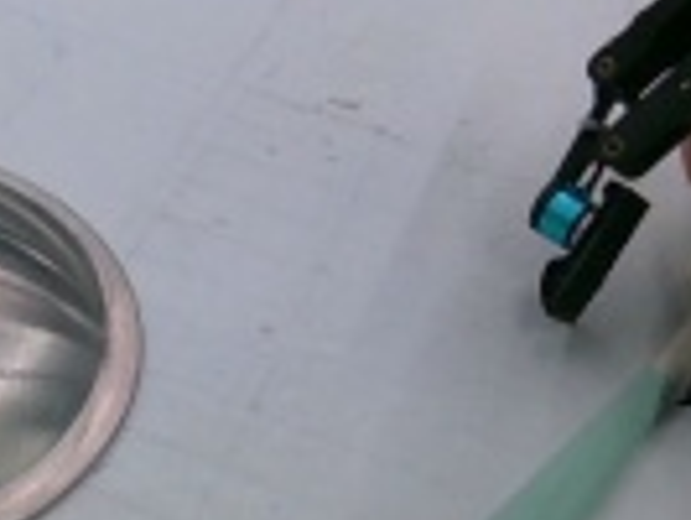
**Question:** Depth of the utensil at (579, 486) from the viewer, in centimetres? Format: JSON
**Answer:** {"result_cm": 28}

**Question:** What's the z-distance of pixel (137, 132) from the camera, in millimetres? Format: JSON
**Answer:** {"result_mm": 351}

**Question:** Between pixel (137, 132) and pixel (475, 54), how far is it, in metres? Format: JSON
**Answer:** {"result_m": 0.15}

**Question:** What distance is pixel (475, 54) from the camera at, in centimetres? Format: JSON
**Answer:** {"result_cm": 44}

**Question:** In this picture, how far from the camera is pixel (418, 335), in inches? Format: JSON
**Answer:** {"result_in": 12}

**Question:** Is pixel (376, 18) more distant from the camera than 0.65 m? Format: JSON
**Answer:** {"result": false}

